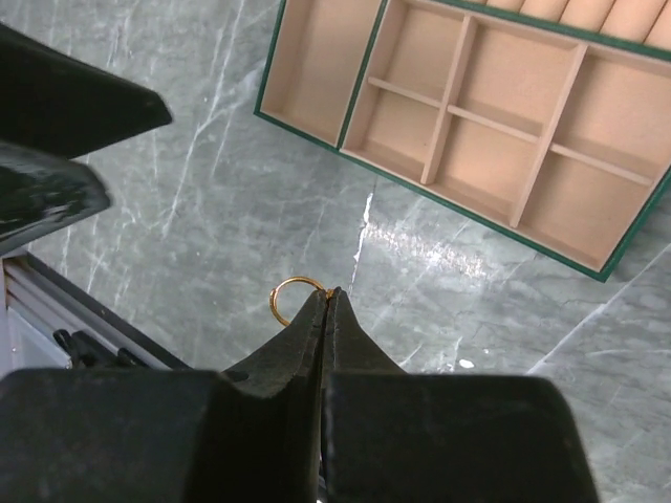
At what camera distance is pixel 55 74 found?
0.160 m

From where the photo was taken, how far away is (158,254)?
0.383m

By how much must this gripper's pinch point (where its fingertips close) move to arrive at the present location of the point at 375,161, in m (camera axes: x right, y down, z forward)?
(0.023, -0.067, 0.078)

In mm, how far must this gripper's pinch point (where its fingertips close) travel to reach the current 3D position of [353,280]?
123

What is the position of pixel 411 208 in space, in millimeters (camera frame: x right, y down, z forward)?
(40, -24, 241)

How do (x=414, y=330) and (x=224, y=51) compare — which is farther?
(x=224, y=51)

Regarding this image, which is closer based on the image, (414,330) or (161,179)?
(414,330)

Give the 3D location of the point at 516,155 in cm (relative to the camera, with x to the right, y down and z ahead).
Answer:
(8.5, -4.6, 20.2)

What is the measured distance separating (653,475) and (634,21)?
207mm

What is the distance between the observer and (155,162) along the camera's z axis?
36.0 cm

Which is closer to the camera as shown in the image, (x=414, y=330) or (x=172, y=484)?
(x=172, y=484)

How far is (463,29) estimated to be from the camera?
7.37 inches

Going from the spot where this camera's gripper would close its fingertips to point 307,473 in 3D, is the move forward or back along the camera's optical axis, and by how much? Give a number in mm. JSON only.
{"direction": "back", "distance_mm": 76}

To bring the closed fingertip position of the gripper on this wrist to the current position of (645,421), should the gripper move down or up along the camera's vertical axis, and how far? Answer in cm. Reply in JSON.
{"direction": "down", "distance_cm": 6.5}

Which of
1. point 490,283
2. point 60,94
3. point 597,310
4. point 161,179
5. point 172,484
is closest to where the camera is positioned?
point 172,484

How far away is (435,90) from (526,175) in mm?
65

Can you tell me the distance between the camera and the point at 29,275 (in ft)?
1.791

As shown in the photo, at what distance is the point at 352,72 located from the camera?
0.240 metres

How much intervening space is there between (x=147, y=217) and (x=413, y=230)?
264mm

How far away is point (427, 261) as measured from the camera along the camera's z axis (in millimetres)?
242

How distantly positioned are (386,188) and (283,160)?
0.264 ft

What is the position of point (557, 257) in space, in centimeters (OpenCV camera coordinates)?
(9.6, 0.4, 18.4)

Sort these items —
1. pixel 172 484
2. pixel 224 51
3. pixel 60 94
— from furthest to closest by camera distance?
pixel 224 51, pixel 60 94, pixel 172 484

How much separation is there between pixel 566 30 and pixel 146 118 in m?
0.179

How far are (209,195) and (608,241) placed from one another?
0.899ft

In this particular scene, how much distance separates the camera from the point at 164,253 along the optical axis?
37.8cm

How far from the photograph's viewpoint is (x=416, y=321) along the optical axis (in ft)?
0.829
